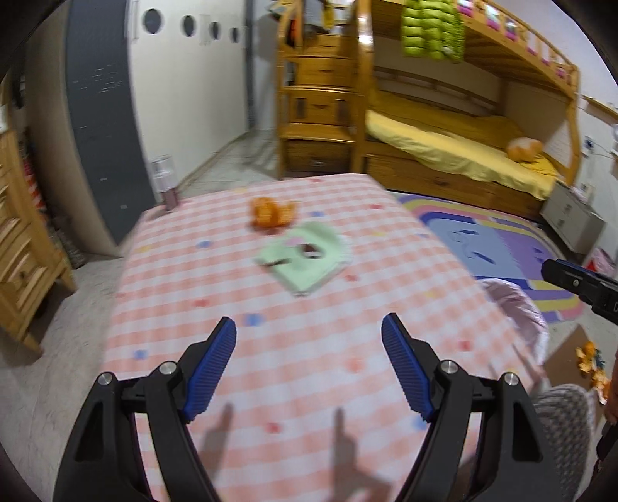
Two claims: the orange peel is to the left of the small bottle at pixel (164, 180), or the orange peel is to the right of the small bottle at pixel (164, 180), from the camera's view. Which direction appears in the false claim: left or right?

left

If a divider is placed between the pale green wrapper and the small bottle at pixel (164, 180), on which side of it in the image does the pale green wrapper end up, left or right?

right

